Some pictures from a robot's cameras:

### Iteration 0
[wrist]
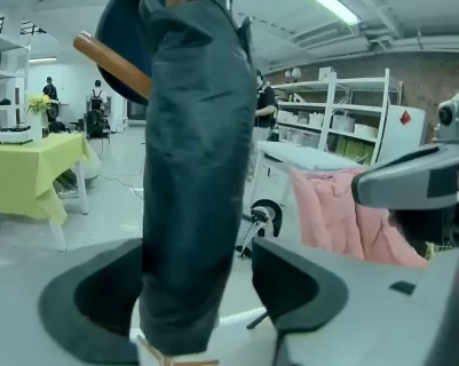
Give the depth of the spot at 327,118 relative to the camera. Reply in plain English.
Looking through the camera, the spot at 327,118 is about 2.77 m away.
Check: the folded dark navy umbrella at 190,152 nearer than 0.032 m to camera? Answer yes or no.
no
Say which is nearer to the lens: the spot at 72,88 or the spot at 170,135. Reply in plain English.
Looking at the spot at 72,88 and the spot at 170,135, what sits nearer the lens is the spot at 170,135.
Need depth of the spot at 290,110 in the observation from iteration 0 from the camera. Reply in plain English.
By my estimate, the spot at 290,110 in the observation from iteration 0 is 3.75 m from the camera.
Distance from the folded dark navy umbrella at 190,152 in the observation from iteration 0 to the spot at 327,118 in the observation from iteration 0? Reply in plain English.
The direct distance between the spot at 327,118 in the observation from iteration 0 and the folded dark navy umbrella at 190,152 in the observation from iteration 0 works out to 3.39 m.

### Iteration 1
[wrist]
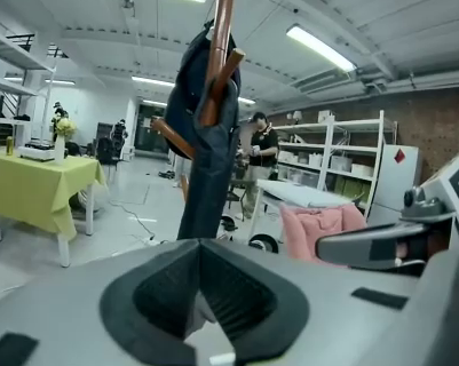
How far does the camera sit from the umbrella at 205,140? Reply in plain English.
The range from the camera to the umbrella at 205,140 is 0.24 m.
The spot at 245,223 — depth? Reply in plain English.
The spot at 245,223 is at a depth of 2.52 m.
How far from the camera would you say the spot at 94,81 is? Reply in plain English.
The z-distance from the camera to the spot at 94,81 is 3.27 m.
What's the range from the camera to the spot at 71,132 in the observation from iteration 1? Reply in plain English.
The camera's distance to the spot at 71,132 in the observation from iteration 1 comes out to 0.82 m.
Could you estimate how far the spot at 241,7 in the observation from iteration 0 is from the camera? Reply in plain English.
By my estimate, the spot at 241,7 in the observation from iteration 0 is 1.99 m from the camera.
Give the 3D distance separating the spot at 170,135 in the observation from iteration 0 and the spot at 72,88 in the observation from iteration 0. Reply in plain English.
The spot at 170,135 in the observation from iteration 0 and the spot at 72,88 in the observation from iteration 0 sit about 5.31 m from each other.
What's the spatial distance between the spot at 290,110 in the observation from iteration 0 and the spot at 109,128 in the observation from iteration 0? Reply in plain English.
The distance of the spot at 290,110 in the observation from iteration 0 from the spot at 109,128 in the observation from iteration 0 is about 3.86 m.
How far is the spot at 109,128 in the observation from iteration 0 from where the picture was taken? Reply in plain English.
Measured from the camera, the spot at 109,128 in the observation from iteration 0 is 2.51 m away.
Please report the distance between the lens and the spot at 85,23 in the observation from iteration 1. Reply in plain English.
The distance from the camera to the spot at 85,23 in the observation from iteration 1 is 1.50 m.
